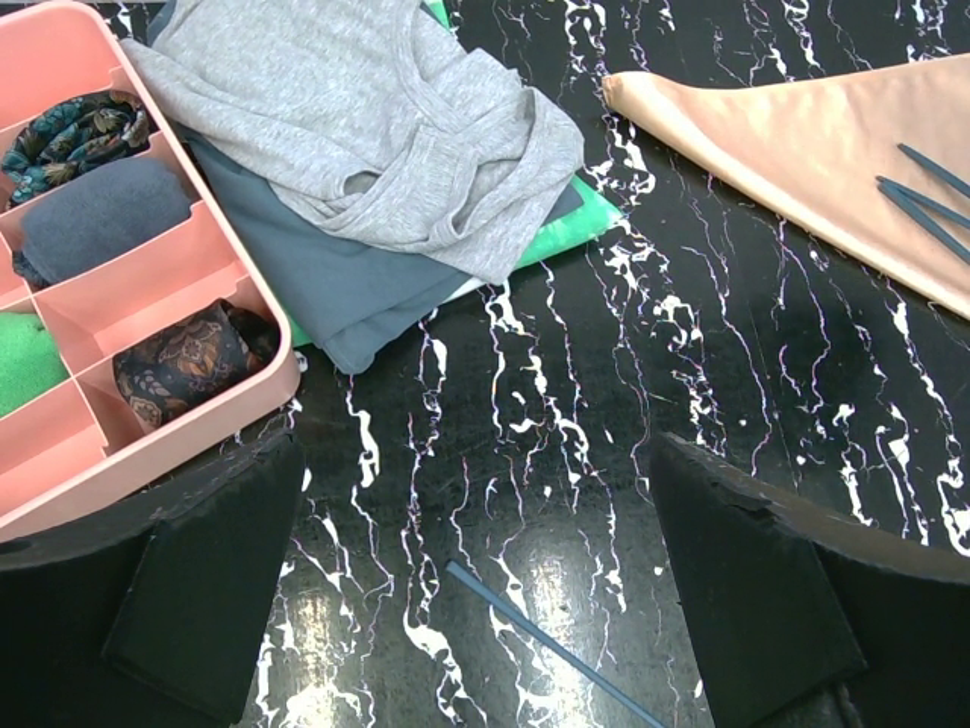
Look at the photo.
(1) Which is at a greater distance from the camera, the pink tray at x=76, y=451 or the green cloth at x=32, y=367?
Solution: pink tray
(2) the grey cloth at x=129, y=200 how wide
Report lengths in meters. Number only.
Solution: 0.050
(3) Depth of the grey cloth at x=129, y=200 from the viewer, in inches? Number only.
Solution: 13.7
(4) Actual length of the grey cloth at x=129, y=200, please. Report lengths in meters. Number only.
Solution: 0.104
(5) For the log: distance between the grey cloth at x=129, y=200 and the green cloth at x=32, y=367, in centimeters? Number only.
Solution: 11.0
